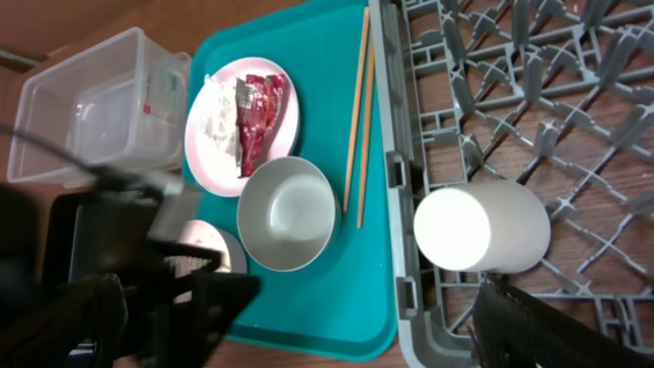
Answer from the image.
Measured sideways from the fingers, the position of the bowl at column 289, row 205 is 1 centimeter to the left.
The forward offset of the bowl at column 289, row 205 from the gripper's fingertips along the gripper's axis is 30 centimeters.
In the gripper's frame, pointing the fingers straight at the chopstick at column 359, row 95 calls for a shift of 7 centimeters right and 4 centimeters down.
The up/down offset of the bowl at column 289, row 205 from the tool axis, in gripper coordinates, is 16 centimeters down.
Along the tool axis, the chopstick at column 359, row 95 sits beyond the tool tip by 34 centimeters.
